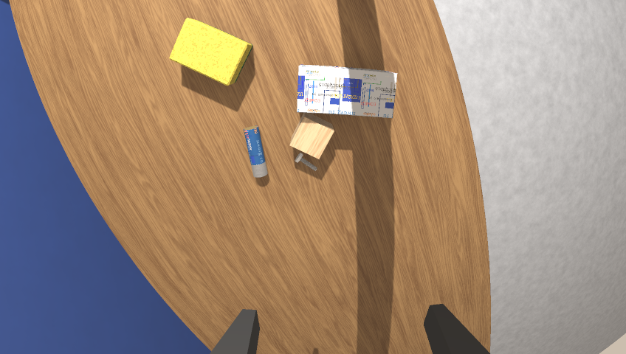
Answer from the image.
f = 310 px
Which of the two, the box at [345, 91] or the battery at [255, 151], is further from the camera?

the battery

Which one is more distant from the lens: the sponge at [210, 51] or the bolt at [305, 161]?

the bolt

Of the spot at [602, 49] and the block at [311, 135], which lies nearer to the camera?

the block at [311, 135]

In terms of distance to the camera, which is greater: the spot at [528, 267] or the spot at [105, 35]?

the spot at [528, 267]

